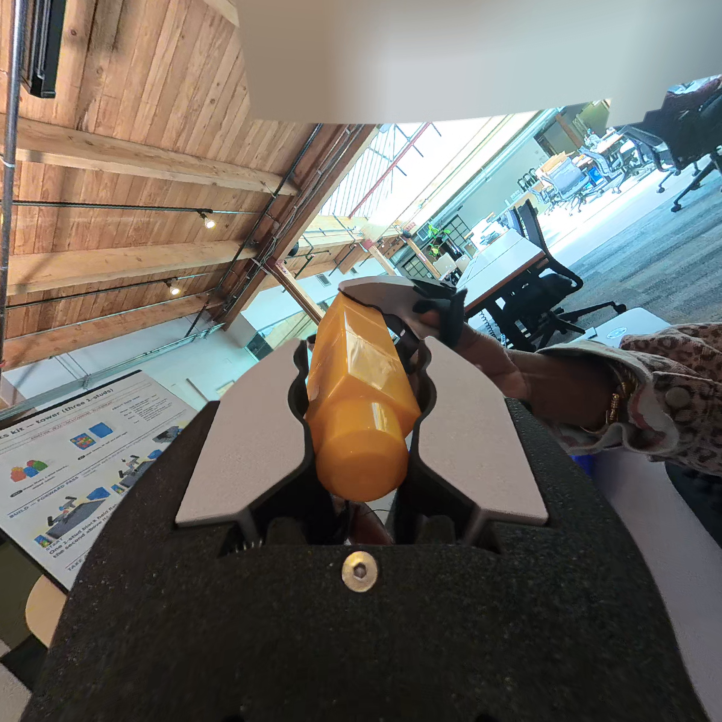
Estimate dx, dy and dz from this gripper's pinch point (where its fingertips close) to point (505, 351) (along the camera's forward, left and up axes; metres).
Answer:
(0.089, -0.111, -0.001)

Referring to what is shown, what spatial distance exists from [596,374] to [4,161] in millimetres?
2789

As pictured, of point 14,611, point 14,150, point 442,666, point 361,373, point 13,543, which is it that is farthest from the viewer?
point 14,611

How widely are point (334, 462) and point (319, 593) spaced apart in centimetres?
3.9

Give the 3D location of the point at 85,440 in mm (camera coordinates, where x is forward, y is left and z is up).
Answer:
(484, 440, -128)

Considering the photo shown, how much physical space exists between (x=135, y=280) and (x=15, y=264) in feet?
4.553

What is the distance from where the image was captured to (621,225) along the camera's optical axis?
3.556 metres

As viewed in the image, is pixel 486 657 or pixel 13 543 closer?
pixel 486 657

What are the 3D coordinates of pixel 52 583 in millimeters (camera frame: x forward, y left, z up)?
(357, 363, -262)

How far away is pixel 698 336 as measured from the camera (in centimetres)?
26.1

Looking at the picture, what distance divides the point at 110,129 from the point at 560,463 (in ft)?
11.387

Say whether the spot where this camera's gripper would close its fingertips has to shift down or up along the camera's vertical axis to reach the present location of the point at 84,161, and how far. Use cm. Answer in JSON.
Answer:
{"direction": "up", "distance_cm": 136.5}

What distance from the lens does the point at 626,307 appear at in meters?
2.049

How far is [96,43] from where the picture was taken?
1.867 meters

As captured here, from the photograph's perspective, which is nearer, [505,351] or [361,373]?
[361,373]

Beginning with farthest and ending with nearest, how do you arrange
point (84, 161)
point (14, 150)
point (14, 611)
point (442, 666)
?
point (14, 611) → point (84, 161) → point (14, 150) → point (442, 666)

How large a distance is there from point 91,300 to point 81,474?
4.353 metres

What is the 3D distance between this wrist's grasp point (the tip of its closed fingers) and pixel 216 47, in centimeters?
347.6

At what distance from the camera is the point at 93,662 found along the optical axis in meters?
0.044

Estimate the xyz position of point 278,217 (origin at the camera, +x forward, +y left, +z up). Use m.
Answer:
(4.824, 1.308, 2.279)

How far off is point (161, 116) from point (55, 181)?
3.159 feet

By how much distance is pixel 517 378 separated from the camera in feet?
0.744

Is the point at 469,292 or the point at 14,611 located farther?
the point at 14,611

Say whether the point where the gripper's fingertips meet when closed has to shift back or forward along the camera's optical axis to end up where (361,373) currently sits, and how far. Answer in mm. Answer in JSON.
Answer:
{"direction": "back", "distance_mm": 43}

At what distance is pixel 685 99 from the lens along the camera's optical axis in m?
2.306

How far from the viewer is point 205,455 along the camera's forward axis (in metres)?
0.075

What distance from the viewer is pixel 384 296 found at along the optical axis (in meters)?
0.190
